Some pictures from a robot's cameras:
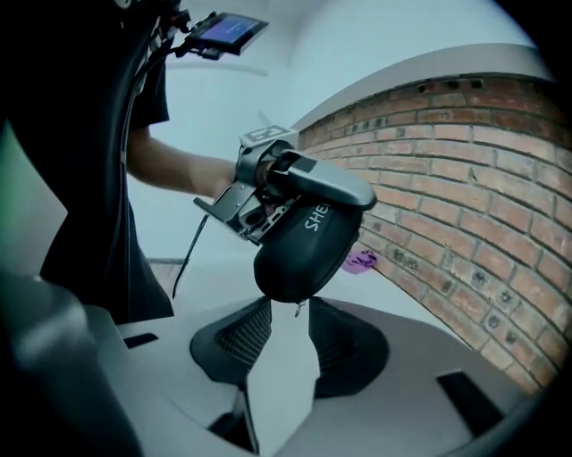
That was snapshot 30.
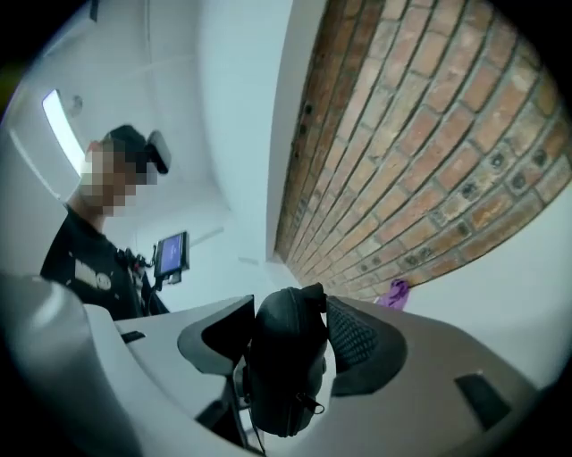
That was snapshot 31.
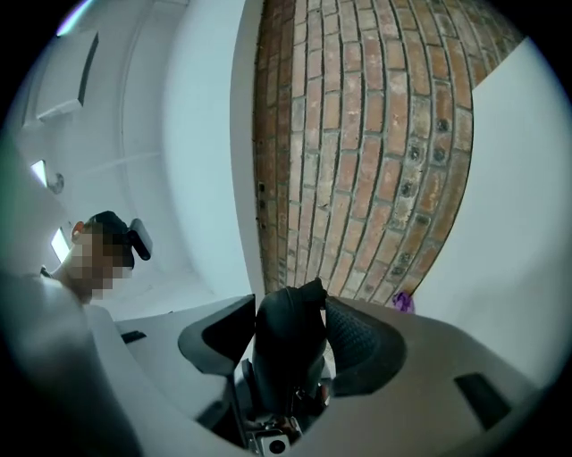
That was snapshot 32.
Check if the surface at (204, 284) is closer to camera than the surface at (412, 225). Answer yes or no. No
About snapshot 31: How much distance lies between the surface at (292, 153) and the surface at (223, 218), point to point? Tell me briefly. They're about 1481 mm apart.
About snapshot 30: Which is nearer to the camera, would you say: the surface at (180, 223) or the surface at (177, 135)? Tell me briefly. The surface at (177, 135) is in front.
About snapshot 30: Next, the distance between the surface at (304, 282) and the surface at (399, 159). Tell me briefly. approx 527 mm
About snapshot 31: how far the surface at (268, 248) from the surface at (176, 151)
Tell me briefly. They're about 1864 mm apart.
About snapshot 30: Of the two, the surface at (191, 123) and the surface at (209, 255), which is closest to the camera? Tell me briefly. The surface at (209, 255) sits closer.
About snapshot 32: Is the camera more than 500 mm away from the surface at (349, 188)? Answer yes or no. No
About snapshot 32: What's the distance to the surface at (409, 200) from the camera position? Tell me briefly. That's 280 mm.
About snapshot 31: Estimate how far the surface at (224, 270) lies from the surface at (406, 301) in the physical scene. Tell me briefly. roughly 1572 mm
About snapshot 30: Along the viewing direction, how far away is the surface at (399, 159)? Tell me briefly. I'd estimate 353 mm.
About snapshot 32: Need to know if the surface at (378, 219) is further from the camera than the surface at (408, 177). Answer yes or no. Yes
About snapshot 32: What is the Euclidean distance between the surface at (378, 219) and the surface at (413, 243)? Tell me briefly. My estimate is 129 mm.
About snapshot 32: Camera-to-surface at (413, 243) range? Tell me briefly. About 303 mm.
